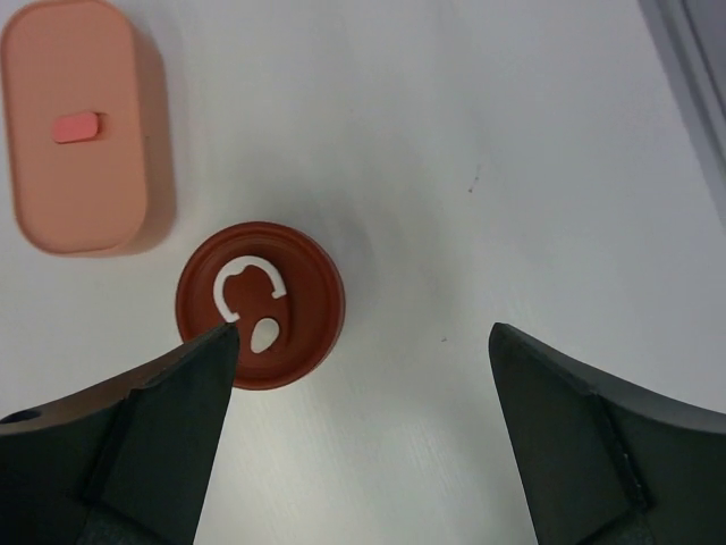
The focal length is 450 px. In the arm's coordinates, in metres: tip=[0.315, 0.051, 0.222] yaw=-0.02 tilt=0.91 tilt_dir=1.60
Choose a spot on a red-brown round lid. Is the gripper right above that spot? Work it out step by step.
Red-brown round lid: at (261, 275)
Where the gripper would land: (382, 311)
Offset right in the picture ≈ -0.079 m
Offset up in the picture ≈ 0.027 m
Picture right, in the arm's axes = (cos(yaw), sin(yaw)) = (cos(-0.02), sin(-0.02)) = (1.000, -0.020)
Picture up, in the arm's axes = (-sin(yaw), cos(yaw)) = (0.020, 1.000)
Move = offset right × picture right + offset up × picture up = -0.079 × (1.000, -0.020) + 0.027 × (0.020, 1.000) = (-0.078, 0.029) m
Goal = tip + move = (0.315, 0.051) + (-0.078, 0.029) = (0.237, 0.080) m
Distance to move = √((-0.078)² + 0.029²) = 0.083 m
Lined up (within 0.02 m)? 0.083 ≥ 0.02, so no
